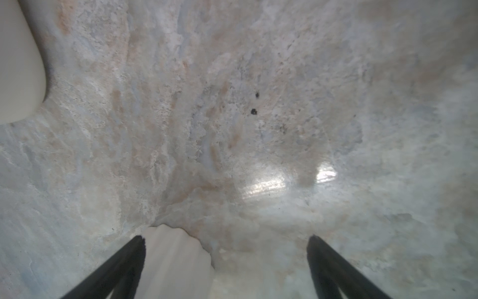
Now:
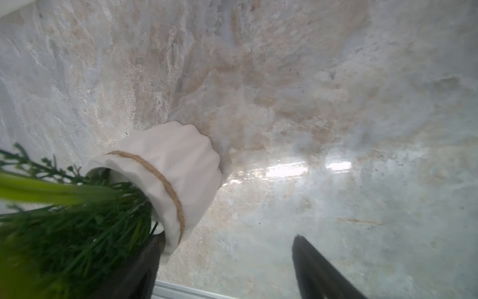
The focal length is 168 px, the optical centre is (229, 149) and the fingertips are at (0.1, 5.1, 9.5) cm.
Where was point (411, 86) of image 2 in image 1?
[374, 215]
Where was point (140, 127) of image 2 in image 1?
[127, 225]
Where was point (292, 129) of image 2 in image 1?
[277, 239]
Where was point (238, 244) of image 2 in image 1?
out of view
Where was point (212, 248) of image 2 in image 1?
out of view
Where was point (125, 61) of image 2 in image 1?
[107, 172]
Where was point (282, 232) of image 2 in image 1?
out of view
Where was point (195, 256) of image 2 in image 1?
out of view
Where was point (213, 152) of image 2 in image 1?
[204, 252]
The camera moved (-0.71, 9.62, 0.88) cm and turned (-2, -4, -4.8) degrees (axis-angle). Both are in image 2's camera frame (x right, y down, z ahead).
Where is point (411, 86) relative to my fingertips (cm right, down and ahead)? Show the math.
In image 1: (374, 215)
Lens distortion: small
Without the rotation = (374, 215) rotated by (2, 4, 4.8) degrees = (387, 225)
Shift in y = 225 - 86 = 139 px
Pixels from centre = 225 - 149 = 76 px
Depth = (focal length · move down - pixels from centre · move ahead) / shift = (168 · 9.62 - 76 · 0.88) / 139 = (1616.16 - 66.88) / 139 = 1549.28 / 139 = 11.1 cm
Right of the camera ≈ 12.1 cm
Down from the camera ≈ -4.0 cm
From the fingertips = (right, down, depth) - fingertips = (12.1, -4.0, 11.1) - (0.1, 5.1, 9.5) = (12.0, -9.1, 1.6) cm
Between the fingers? no
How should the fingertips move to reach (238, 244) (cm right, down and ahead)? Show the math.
In image 1: out of view, so can't triangulate
Depth by eye ≈ 22.8 cm
Right of the camera ≈ 1.2 cm
Down from the camera ≈ 11.9 cm
From the fingertips = (right, down, depth) - fingertips = (1.2, 11.9, 22.8) - (0.1, 5.1, 9.5) = (1.1, 6.8, 13.3) cm
Between the fingers? no
